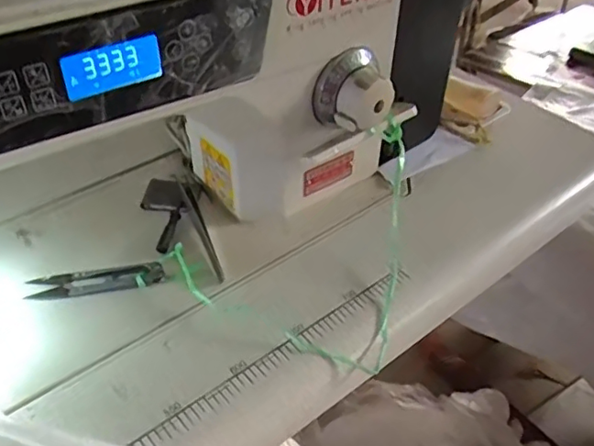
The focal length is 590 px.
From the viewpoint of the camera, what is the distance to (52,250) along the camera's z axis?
1.519 ft

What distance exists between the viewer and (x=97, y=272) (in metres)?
0.449

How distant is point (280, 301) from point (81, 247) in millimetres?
166

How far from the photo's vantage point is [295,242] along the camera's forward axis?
19.39 inches

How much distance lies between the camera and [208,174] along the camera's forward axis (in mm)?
500

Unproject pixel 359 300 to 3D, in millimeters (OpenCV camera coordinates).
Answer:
(46, 57, 434)

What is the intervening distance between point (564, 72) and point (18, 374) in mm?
1009

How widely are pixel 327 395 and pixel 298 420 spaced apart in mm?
26

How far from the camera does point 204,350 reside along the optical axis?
15.84 inches

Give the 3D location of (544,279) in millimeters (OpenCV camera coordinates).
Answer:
(301, 69, 722)

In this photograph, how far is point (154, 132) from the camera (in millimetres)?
541

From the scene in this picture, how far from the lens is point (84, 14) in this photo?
12.11 inches

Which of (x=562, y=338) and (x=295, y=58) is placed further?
(x=562, y=338)

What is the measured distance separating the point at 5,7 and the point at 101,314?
0.215 m

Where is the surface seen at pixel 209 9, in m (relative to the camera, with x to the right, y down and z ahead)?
(-0.051, -0.125, 0.348)

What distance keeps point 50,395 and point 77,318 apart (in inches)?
2.33

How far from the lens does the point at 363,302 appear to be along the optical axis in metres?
0.433

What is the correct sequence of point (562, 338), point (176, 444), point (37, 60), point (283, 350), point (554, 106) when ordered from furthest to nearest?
point (554, 106) → point (562, 338) → point (283, 350) → point (176, 444) → point (37, 60)

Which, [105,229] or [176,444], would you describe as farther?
[105,229]

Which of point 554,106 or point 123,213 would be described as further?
point 554,106

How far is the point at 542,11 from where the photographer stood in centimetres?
153.1

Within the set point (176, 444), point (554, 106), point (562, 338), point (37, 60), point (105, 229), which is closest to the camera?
point (37, 60)

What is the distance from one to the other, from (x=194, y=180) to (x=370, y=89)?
0.591 feet
